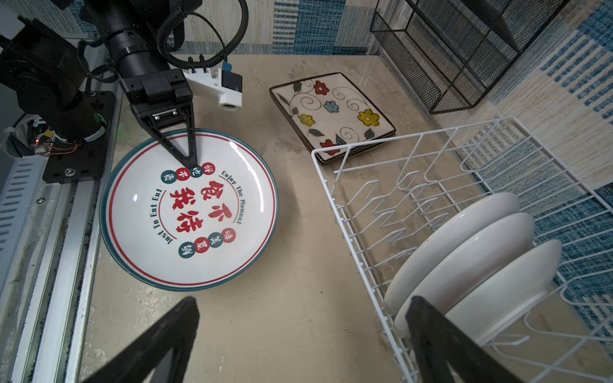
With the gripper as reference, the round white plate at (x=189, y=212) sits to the left.
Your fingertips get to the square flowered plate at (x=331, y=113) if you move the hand 5.9 cm right, 1.5 cm up and 44.0 cm forward.
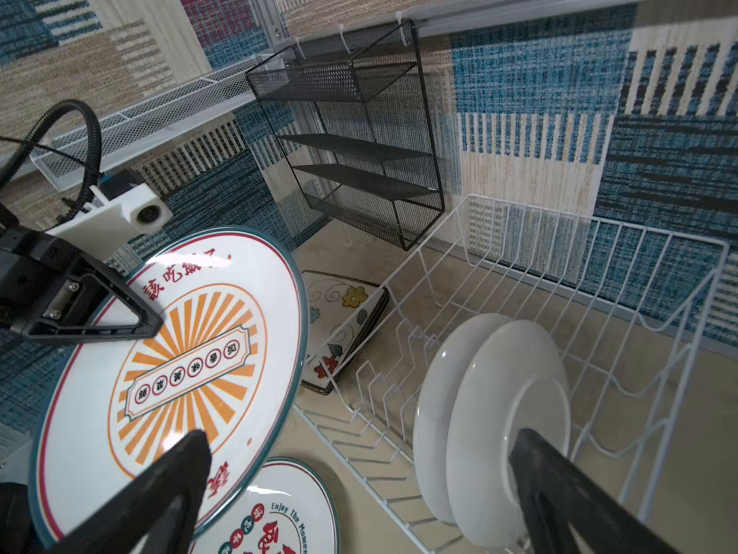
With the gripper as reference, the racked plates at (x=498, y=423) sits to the right.
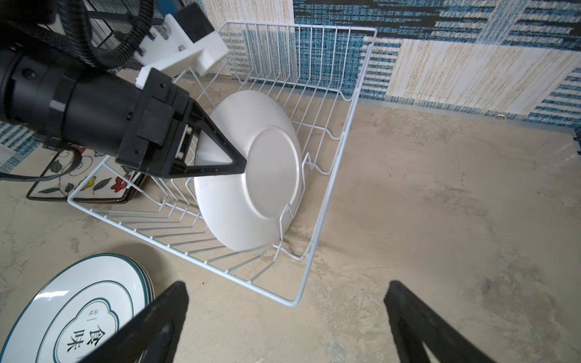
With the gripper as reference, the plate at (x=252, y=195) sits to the left.
